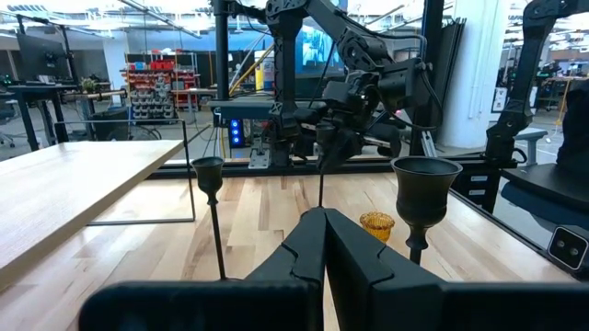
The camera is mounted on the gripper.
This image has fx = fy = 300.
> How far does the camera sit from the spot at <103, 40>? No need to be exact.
3.48 m
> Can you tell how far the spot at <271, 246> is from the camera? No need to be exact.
0.45 m
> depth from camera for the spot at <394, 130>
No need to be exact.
0.46 m
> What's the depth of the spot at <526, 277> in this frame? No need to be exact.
0.39 m
